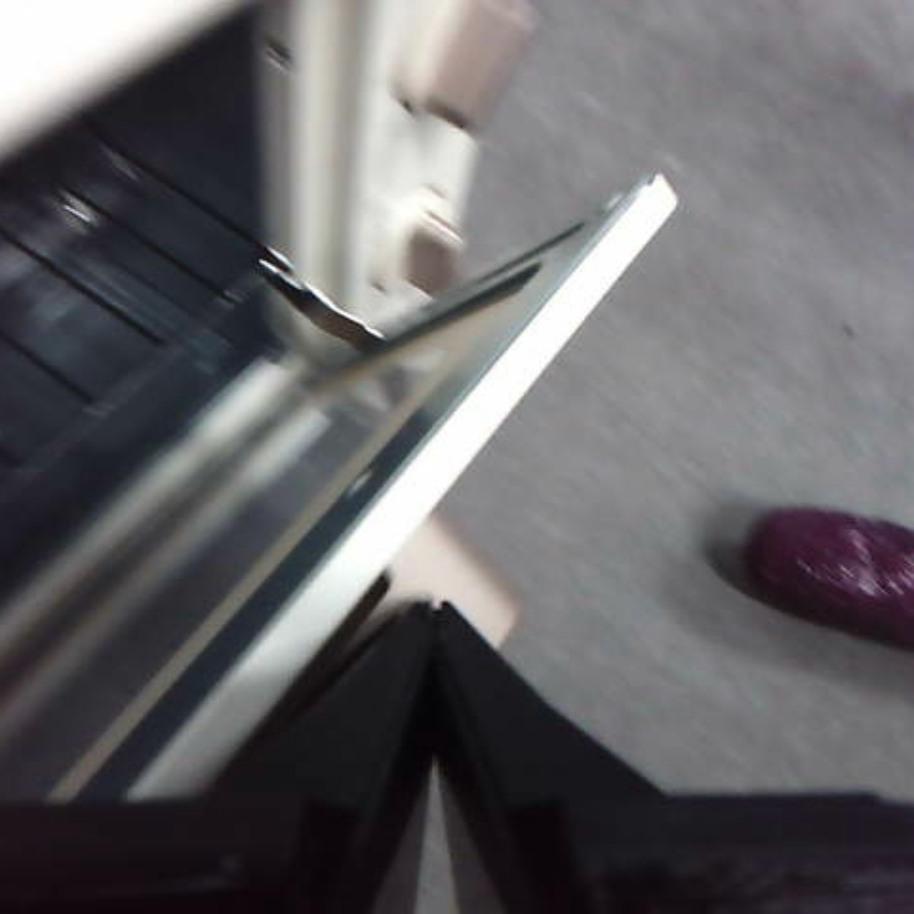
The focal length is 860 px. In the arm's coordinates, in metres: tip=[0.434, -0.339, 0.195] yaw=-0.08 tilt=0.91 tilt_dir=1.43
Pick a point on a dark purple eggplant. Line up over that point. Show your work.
Dark purple eggplant: at (863, 576)
Spot straight below the gripper: (397, 845)
Offset right in the picture: about 0.154 m
Offset up in the picture: about 0.080 m
Picture right, in the arm's axes = (cos(yaw), sin(yaw)) = (cos(-0.08), sin(-0.08)) = (0.997, -0.080)
Picture up, in the arm's axes = (-sin(yaw), cos(yaw)) = (0.080, 0.997)
Move = offset right * picture right + offset up * picture up = 0.154 * (0.997, -0.080) + 0.080 * (0.080, 0.997) = (0.160, 0.067) m
New position = tip + move = (0.434, -0.339) + (0.160, 0.067) = (0.594, -0.272) m
Length of the move = sqrt(0.160^2 + 0.067^2) = 0.173 m
Already lined up (within 0.02 m)? 0.173 >= 0.02, so no
